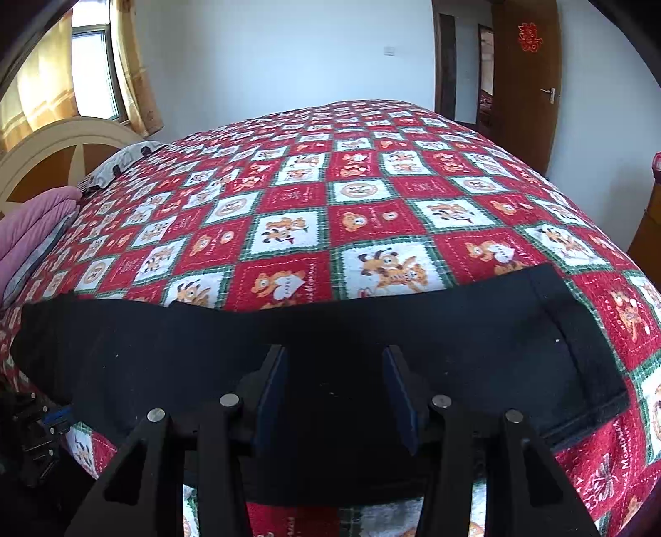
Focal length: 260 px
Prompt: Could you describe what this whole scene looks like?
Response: This is a bedroom with a large bed covered in a red and white patterned spread with cartoon animals. A dark garment lies across the bed in front of two black gripper arms. Behind it are pale walls, a curtained window and an open brown door.

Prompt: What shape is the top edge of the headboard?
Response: It is curved like an arch.

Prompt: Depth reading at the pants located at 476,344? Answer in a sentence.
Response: That's 13.3cm.

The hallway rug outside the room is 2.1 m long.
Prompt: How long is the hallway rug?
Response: 2.1 m

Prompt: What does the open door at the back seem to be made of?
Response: Brown wood

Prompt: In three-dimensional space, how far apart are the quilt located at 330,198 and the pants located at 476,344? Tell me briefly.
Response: About 26.4cm apart.

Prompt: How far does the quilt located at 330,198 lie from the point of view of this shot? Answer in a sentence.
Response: The depth is 33.9cm.

